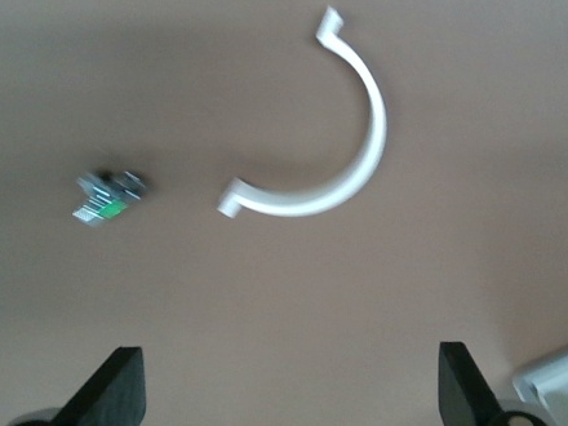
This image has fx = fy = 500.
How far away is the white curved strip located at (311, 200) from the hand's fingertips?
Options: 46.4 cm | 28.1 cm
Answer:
28.1 cm
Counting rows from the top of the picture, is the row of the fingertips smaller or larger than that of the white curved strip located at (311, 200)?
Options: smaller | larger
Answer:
larger
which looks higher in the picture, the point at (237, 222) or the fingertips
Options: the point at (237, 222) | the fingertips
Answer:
the point at (237, 222)
